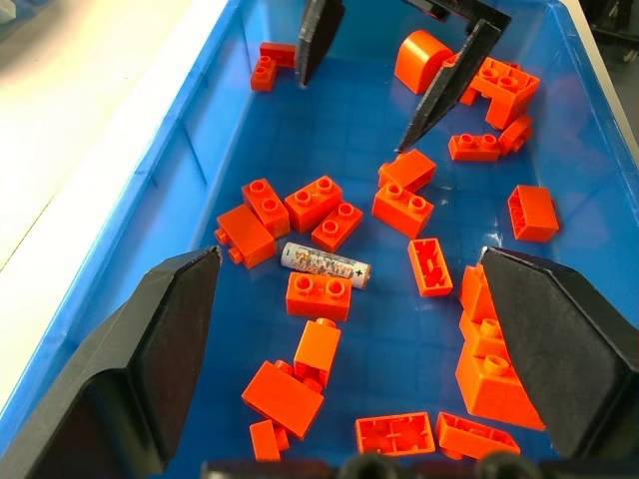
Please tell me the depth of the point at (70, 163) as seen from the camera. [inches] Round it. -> 10 in
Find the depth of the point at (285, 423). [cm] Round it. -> 15 cm
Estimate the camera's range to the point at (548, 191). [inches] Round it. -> 9 in
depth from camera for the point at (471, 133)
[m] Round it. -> 0.27 m
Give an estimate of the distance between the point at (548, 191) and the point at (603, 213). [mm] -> 52 mm
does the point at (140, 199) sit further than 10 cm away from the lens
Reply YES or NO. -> YES
